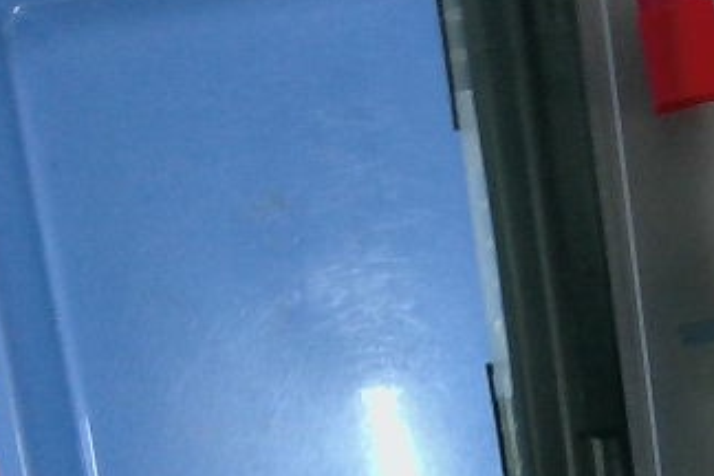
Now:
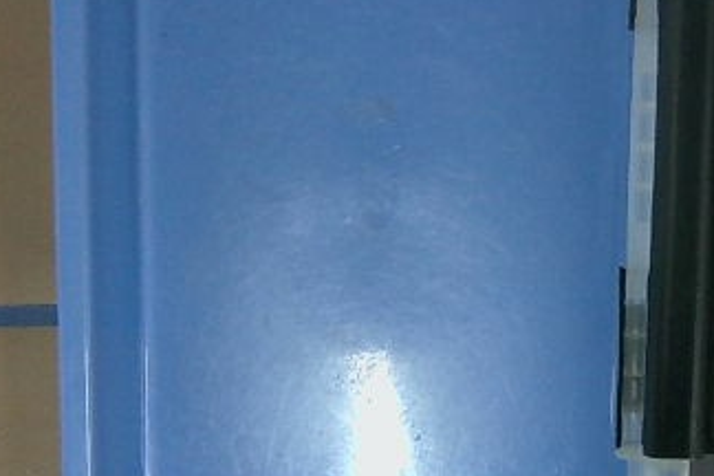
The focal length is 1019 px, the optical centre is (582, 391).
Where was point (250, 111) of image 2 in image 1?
[149, 225]
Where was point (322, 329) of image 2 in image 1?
[254, 426]
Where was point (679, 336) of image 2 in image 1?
[548, 426]
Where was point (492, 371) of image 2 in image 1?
[425, 442]
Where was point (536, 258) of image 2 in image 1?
[450, 326]
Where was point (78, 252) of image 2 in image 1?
[3, 391]
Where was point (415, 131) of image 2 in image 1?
[312, 220]
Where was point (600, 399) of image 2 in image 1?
hidden
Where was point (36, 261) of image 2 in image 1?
out of view
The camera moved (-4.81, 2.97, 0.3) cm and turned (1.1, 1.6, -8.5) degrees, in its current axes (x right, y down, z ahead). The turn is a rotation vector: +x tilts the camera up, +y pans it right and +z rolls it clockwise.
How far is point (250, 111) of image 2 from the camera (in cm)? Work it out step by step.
In image 1: (149, 225)
Lens distortion: small
With the camera's turn undone = (149, 225) rotated by (-1.1, -1.6, 8.5) degrees = (145, 178)
Shift in x = 145 - 250 = -105 px
Pixels from centre = 145 - 582 = -437 px
Depth = (focal length * move right - pixels from centre * move ahead) / shift = (1019 * (-4.81) - (-437) * 0.3) / (-105) = (-4901.39 - (-131.1)) / (-105) = -4770.29 / (-105) = 45.4 cm
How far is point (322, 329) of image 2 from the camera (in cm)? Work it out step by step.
In image 1: (254, 426)
Lens distortion: small
With the camera's turn undone = (254, 426) rotated by (-1.1, -1.6, 8.5) degrees = (219, 394)
Shift in x = 219 - 322 = -103 px
Pixels from centre = 219 - 582 = -363 px
Depth = (focal length * move right - pixels from centre * move ahead) / shift = (1019 * (-4.81) - (-363) * 0.3) / (-103) = (-4901.39 - (-108.9)) / (-103) = -4792.49 / (-103) = 46.5 cm
